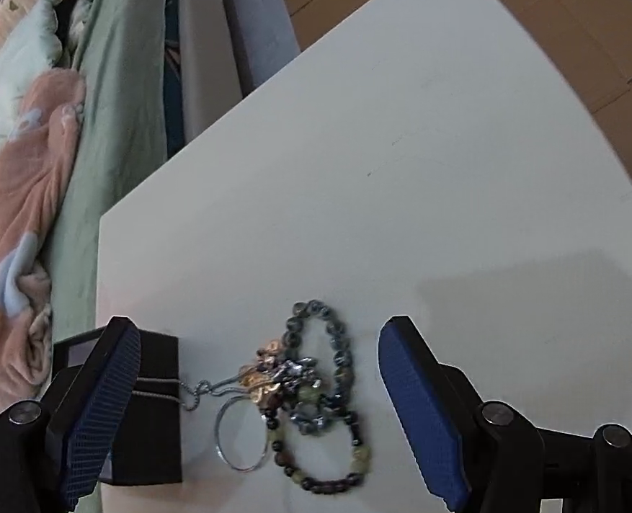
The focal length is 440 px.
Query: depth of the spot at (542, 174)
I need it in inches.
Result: Maybe 7.5 in.
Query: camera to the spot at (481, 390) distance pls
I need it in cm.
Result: About 18.7 cm from the camera.
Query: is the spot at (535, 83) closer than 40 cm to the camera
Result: Yes
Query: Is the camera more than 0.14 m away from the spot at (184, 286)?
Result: Yes
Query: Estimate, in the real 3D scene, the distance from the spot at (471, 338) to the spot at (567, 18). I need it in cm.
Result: I get 71.4 cm.
